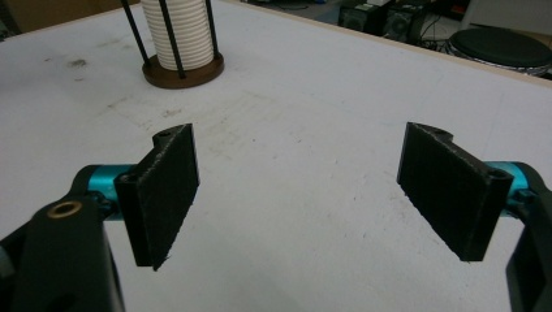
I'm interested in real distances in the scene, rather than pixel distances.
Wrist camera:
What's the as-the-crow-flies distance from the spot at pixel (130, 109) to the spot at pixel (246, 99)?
13.1 centimetres
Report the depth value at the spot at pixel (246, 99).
33.2 centimetres
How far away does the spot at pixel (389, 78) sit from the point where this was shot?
36.7 centimetres
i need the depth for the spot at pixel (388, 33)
162.5 centimetres
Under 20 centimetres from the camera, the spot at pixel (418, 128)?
yes
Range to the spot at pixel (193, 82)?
35.0 centimetres
